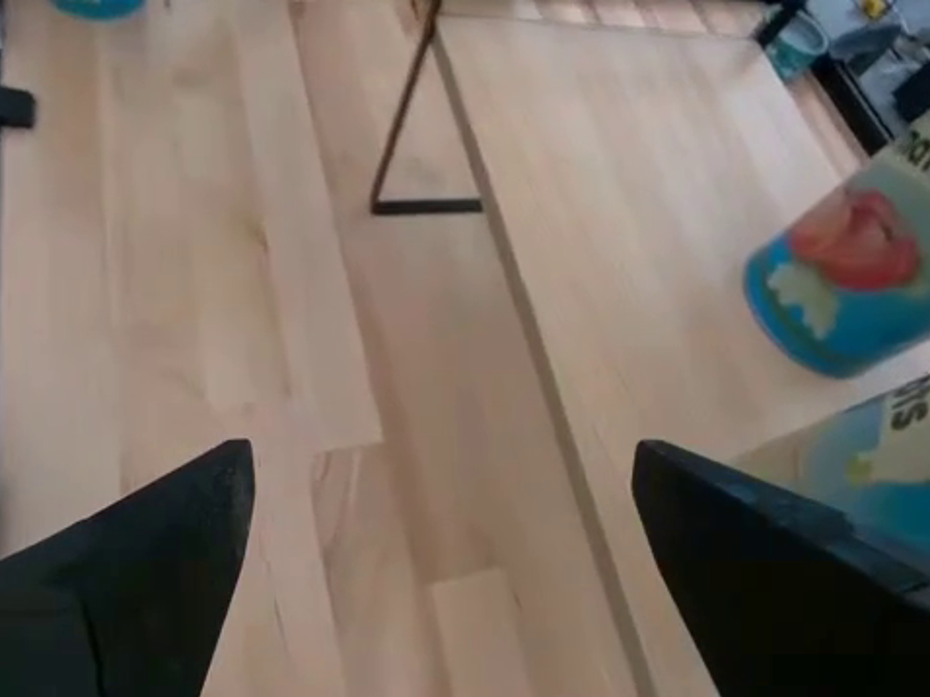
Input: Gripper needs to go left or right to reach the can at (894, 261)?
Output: right
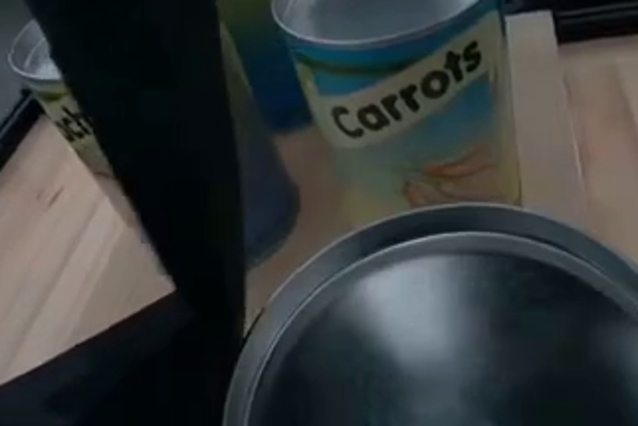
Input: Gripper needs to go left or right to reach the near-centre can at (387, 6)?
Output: left
